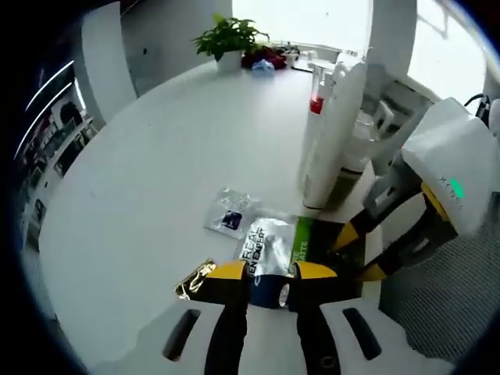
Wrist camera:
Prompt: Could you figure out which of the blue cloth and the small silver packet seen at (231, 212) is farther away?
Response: The blue cloth

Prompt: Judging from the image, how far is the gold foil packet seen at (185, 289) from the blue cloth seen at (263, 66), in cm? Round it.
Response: About 80 cm

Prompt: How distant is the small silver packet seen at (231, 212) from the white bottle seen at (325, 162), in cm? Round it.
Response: About 14 cm

